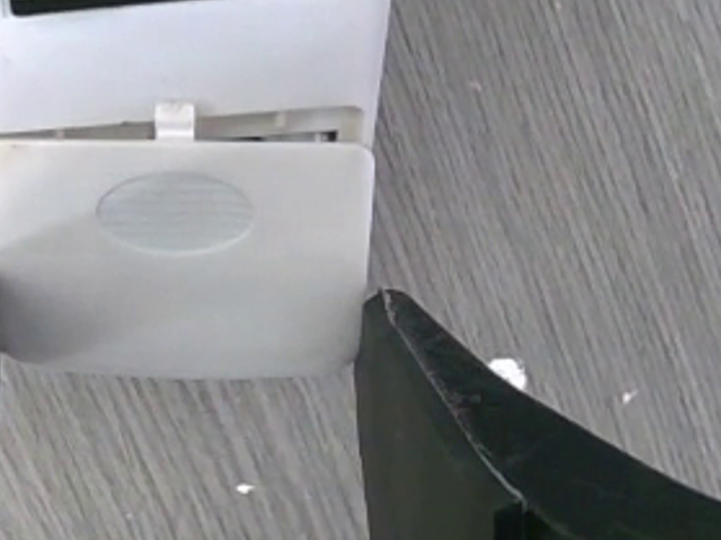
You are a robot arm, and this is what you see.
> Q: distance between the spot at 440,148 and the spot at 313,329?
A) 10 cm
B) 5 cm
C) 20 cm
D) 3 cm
A
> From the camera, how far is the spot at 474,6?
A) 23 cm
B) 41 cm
A
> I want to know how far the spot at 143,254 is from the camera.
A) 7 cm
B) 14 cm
B
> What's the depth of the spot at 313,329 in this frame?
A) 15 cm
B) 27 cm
A
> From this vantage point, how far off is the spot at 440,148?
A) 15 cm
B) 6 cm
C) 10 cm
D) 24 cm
D
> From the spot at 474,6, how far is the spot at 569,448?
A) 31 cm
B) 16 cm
B
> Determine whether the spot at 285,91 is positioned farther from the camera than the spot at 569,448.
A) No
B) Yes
B
